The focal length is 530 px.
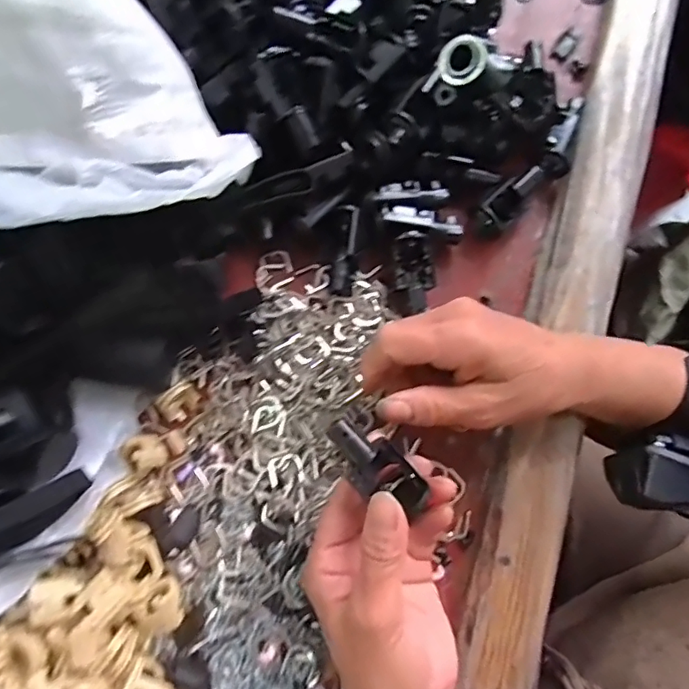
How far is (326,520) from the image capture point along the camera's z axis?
0.25 meters

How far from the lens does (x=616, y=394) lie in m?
0.27

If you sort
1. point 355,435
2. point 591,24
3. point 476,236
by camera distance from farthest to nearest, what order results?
point 591,24
point 476,236
point 355,435

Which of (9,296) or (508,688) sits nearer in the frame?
(9,296)

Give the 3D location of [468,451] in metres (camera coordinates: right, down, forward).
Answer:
(0.074, 0.064, 0.318)

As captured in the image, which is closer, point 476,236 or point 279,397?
point 279,397

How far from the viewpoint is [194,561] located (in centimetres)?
29.1

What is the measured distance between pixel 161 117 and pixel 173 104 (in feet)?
0.04

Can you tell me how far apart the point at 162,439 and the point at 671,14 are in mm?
439

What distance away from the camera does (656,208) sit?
1181 mm

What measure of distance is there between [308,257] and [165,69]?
136 millimetres

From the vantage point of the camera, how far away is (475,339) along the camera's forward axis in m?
0.25

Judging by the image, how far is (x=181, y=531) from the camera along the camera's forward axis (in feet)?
0.96

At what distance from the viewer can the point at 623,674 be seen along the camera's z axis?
0.31 meters

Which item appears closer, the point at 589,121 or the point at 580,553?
the point at 589,121

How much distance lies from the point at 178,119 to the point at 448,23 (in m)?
0.19

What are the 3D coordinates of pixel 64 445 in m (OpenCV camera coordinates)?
(-0.152, 0.055, 0.290)

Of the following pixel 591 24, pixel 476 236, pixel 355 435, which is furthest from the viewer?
pixel 591 24

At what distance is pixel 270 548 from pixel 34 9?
264mm

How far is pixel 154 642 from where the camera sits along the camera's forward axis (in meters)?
0.27

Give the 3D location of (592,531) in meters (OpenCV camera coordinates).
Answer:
(0.191, 0.144, 0.411)

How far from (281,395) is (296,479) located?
4.8 centimetres

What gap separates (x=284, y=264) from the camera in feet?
1.11
